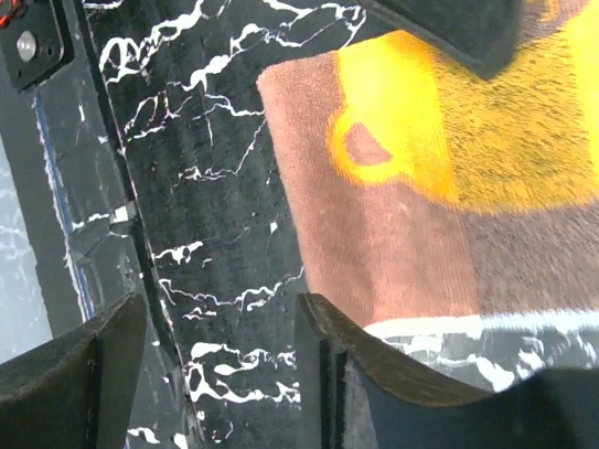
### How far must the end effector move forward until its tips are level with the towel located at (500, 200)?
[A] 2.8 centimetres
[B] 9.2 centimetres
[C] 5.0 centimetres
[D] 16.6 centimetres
C

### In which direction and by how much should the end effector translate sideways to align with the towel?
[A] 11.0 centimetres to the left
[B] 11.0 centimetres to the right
B

